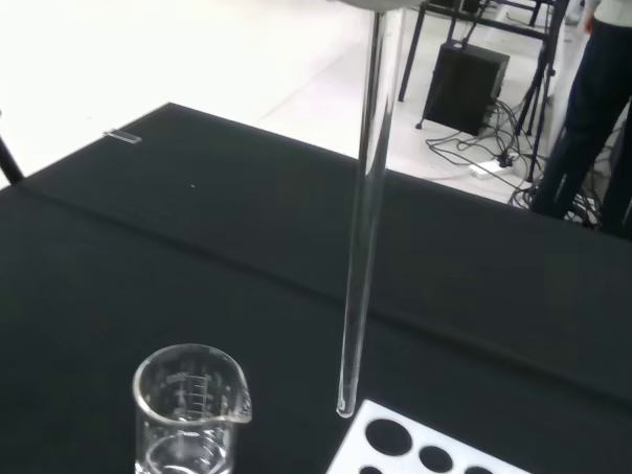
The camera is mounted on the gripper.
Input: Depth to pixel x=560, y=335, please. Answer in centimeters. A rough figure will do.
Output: roughly 66cm
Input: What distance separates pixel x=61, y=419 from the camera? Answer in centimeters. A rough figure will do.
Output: roughly 48cm
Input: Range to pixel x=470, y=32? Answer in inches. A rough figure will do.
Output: roughly 162in
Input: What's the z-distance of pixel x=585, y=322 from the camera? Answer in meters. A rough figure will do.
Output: roughly 0.68m
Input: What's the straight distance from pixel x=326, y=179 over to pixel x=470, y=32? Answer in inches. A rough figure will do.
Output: roughly 142in
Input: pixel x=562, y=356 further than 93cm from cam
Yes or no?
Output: no
